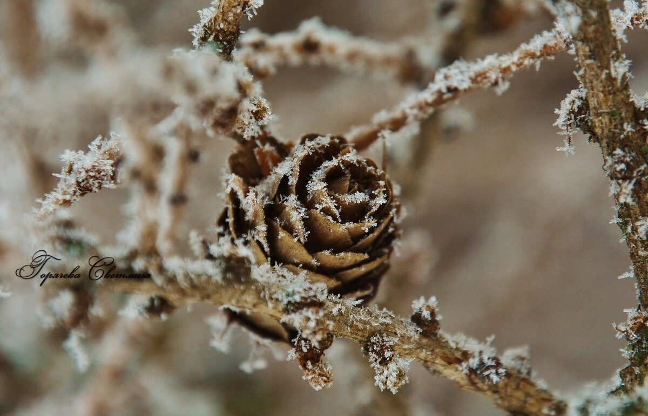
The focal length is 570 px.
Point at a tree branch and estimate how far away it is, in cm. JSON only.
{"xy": [350, 326], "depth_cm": 6.9}
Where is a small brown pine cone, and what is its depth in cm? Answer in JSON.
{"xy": [314, 212], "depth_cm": 6.7}
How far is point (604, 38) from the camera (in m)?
0.06
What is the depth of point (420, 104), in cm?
8.0
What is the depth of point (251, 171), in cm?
7.5
